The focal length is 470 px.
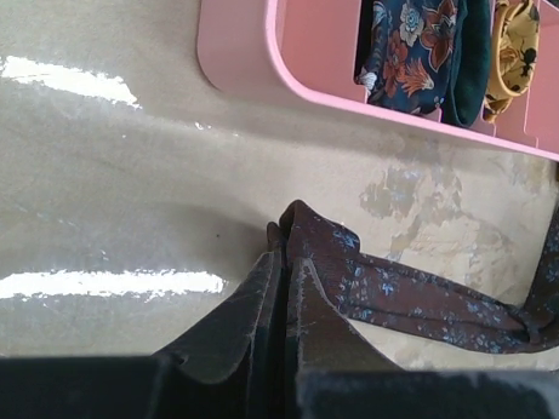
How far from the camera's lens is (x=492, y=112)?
310 millimetres

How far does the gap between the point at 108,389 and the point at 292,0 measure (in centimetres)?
27.4

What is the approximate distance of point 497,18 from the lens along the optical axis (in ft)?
0.965

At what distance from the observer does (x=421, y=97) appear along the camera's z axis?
0.818 feet

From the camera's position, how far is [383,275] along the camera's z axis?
0.351 meters

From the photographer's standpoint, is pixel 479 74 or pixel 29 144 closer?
pixel 29 144

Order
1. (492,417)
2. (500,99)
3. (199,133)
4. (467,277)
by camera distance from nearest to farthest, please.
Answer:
(492,417)
(199,133)
(500,99)
(467,277)

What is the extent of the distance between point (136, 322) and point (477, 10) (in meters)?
0.273

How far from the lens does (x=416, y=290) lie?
1.236 ft

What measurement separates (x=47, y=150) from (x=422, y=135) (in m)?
0.266

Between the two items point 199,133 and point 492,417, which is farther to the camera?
point 199,133

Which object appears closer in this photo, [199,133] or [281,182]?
[199,133]

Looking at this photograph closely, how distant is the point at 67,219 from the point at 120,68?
0.076 m

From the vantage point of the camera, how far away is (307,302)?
0.101m

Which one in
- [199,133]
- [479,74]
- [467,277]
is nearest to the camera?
[199,133]

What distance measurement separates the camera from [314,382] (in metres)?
0.033

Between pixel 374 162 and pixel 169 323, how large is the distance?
0.583 ft

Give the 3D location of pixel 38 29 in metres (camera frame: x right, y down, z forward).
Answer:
(-0.105, -0.079, 0.208)

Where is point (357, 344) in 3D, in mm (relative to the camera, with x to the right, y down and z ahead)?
(13, 23, 80)

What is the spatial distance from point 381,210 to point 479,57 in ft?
0.415

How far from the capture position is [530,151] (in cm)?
30.7

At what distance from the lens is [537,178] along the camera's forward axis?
0.490 m

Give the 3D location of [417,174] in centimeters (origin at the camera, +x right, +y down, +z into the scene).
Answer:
(11.0, -2.8, 37.0)
